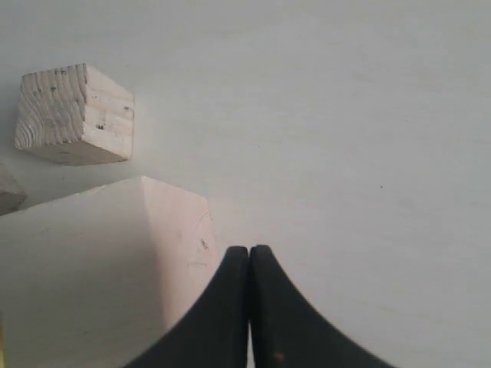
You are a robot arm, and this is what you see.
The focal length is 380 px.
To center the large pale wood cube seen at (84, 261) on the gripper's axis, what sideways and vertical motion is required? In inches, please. 2.8 inches left, then 1.0 inches down
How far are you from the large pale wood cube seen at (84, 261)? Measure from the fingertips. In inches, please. Roughly 3.5 inches
